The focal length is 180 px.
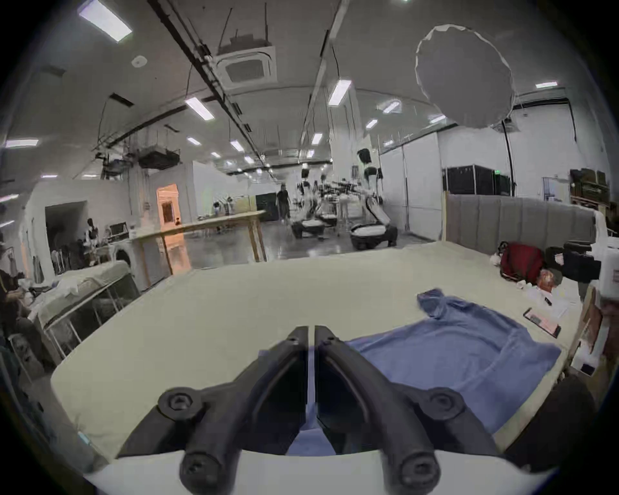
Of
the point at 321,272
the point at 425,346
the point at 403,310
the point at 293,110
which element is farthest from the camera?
the point at 293,110

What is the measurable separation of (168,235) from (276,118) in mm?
7480

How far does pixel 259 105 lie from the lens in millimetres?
5658

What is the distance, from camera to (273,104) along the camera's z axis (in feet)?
18.595

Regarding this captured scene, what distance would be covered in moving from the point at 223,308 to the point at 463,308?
2.684 feet

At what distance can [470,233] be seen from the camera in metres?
0.877

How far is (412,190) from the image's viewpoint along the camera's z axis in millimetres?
2935

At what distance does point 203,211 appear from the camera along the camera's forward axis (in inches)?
252.67

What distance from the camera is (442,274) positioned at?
2.176 feet

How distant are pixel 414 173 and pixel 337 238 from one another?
1.961 m

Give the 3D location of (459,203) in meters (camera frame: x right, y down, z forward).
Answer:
(1.015, -0.305, 0.951)

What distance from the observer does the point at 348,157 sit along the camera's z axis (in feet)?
18.157

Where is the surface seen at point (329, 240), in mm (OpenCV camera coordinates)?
(381, -160, 3615)

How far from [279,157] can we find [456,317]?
894.0cm

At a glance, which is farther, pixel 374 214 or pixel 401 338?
pixel 374 214

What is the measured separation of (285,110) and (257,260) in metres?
7.322

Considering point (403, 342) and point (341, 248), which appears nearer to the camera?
point (403, 342)

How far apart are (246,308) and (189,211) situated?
7.167 m

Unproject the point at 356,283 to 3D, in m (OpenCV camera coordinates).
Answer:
(0.192, 0.142, 0.724)

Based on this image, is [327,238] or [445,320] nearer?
[445,320]

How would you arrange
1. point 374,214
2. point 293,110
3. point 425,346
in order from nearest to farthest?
point 425,346, point 374,214, point 293,110

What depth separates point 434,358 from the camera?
28.7 cm

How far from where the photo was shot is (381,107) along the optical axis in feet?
19.754
